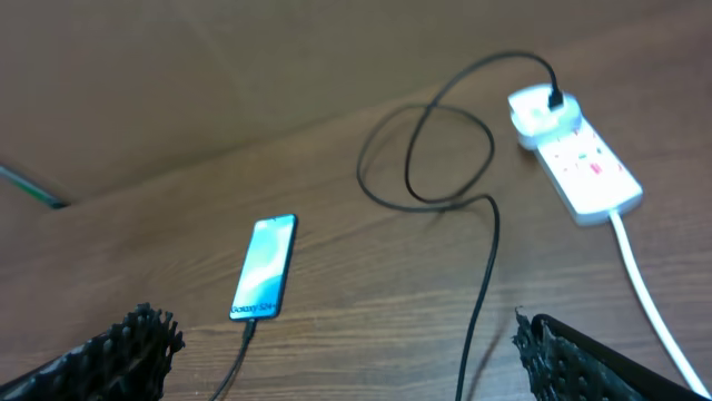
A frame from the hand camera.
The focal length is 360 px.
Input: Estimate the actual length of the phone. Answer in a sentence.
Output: The real-world length of the phone comes to approximately 0.155 m.
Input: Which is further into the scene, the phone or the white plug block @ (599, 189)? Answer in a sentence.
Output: In this photo, of the phone and the white plug block @ (599, 189), the more distant one is the phone.
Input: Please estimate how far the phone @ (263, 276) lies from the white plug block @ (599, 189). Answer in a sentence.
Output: The real-world distance between the phone @ (263, 276) and the white plug block @ (599, 189) is approximately 0.408 m.
